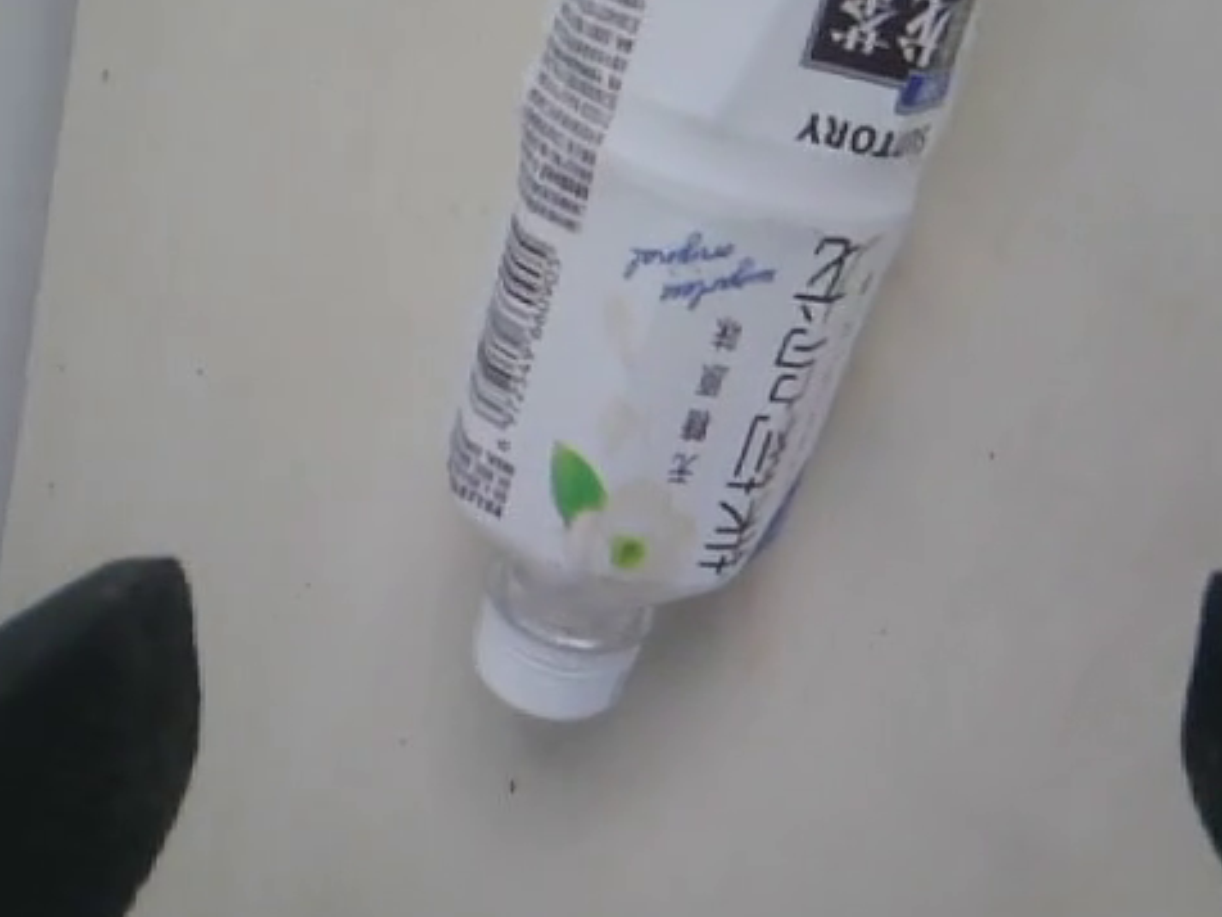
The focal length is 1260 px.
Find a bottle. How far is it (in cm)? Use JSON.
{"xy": [702, 247], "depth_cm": 17.4}
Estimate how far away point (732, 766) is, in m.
0.260
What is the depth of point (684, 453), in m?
0.186
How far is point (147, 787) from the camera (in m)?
0.110
